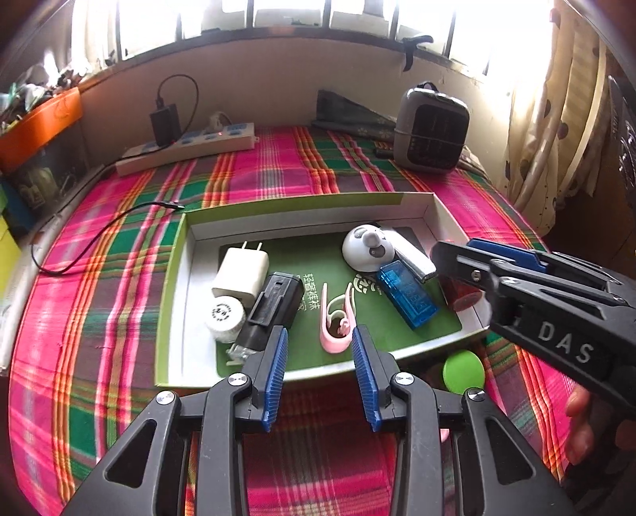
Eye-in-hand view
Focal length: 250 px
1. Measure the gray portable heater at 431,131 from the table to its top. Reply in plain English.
I'd say 12.7 cm.
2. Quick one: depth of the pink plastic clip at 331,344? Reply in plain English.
14.2 cm from the camera.
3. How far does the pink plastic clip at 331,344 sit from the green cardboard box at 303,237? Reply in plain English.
10.8 cm
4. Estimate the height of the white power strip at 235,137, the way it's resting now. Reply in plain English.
I'd say 2.7 cm.
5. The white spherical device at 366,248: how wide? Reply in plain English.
Just about 3.7 cm.
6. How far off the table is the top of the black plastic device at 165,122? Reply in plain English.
It reaches 8.8 cm.
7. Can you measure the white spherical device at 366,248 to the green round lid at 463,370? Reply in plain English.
11.6 cm or so.
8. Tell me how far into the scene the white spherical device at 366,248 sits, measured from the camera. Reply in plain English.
That's 19.1 cm.
